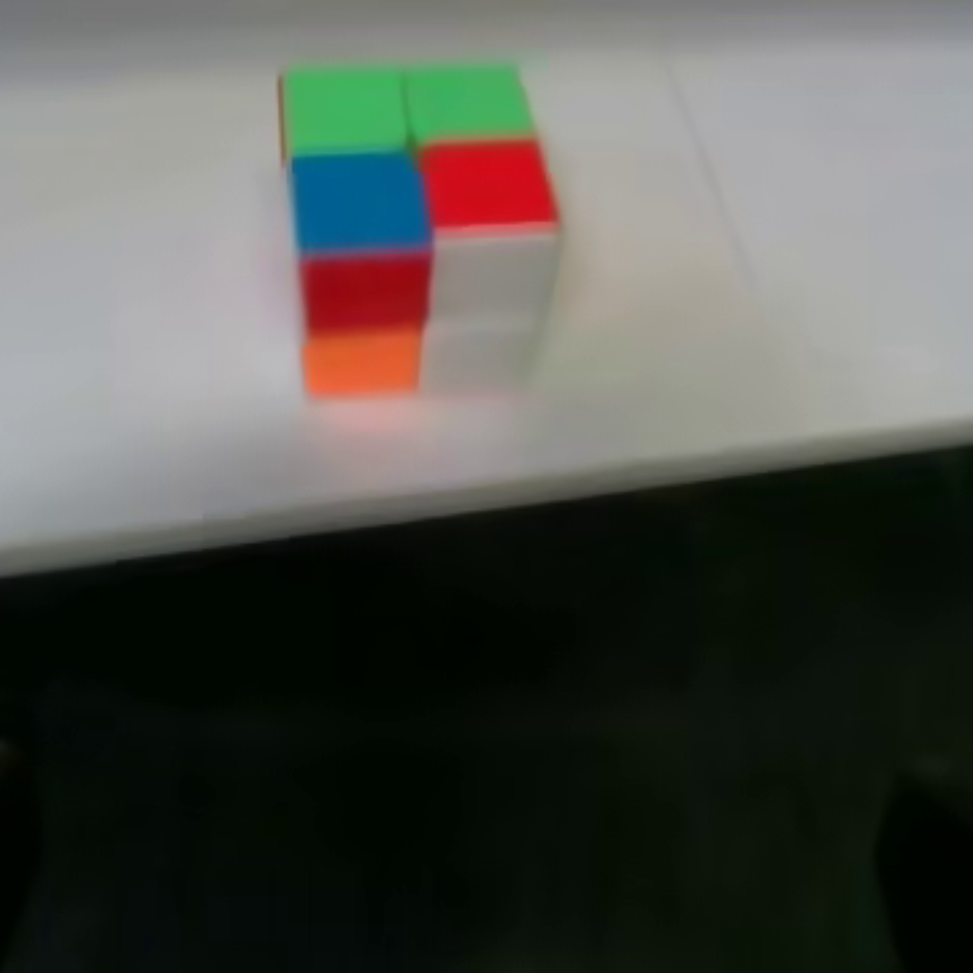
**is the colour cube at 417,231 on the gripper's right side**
no

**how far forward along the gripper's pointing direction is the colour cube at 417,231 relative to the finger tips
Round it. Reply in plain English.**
Moving straight along its axis, the tool tip reaches the level of the colour cube at 417,231 after 4in.

